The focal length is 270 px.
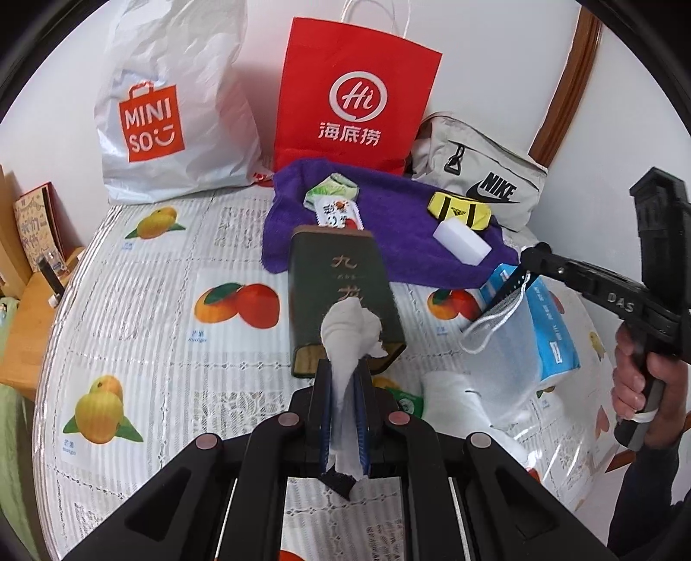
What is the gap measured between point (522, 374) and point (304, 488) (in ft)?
0.694

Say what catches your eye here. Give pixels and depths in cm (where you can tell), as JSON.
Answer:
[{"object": "white glove", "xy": [350, 332], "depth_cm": 13.0}, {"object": "clear plastic bag", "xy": [505, 354]}, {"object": "dark green tin", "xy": [341, 294]}]

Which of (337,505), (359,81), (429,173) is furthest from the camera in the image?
(429,173)

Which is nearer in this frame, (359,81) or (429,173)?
(359,81)

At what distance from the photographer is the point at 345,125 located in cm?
34.1

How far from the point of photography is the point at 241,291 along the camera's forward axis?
0.813ft

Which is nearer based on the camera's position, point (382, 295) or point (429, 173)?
point (382, 295)

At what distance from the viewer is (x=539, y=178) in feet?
1.447

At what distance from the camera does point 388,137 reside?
36.5 centimetres

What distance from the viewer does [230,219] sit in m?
0.308

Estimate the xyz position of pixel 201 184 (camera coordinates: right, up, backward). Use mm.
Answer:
(-189, 155, -298)

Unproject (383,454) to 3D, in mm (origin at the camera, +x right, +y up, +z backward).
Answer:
(13, -46, -69)

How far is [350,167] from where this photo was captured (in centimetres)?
39.1

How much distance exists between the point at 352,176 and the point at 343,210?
0.409ft

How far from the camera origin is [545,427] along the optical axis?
216mm

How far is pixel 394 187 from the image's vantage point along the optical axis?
41.9 centimetres

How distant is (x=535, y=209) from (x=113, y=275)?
0.981 meters

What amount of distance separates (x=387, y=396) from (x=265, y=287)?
0.193m
